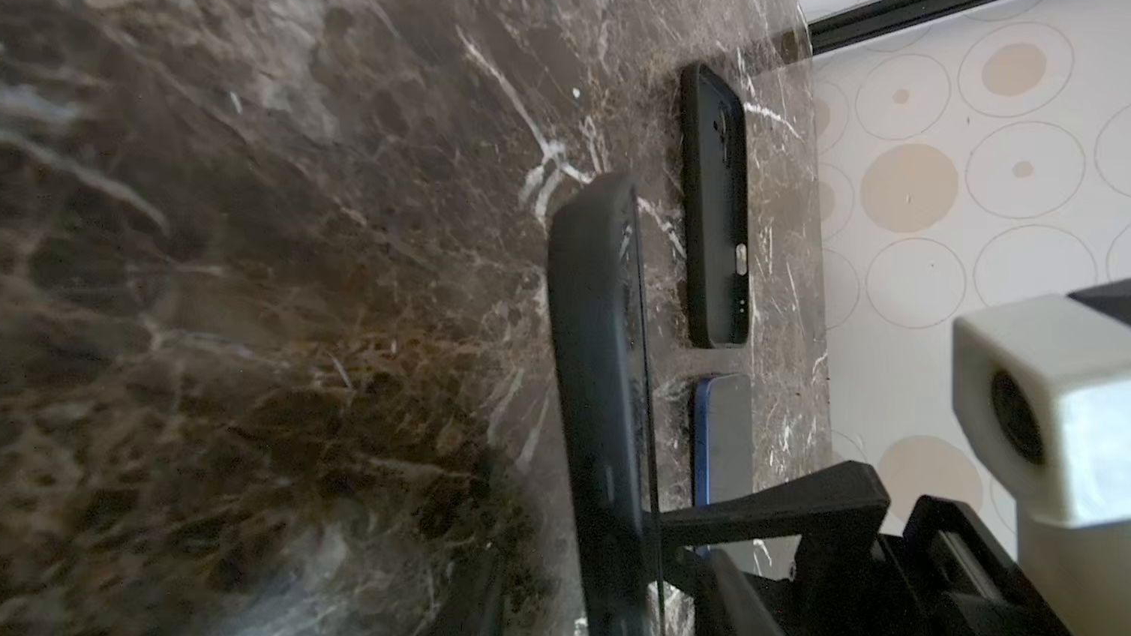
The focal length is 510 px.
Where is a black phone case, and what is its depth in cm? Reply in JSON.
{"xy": [715, 127], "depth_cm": 30.9}
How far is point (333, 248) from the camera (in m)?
0.11
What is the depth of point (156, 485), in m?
0.08
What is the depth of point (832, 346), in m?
0.66
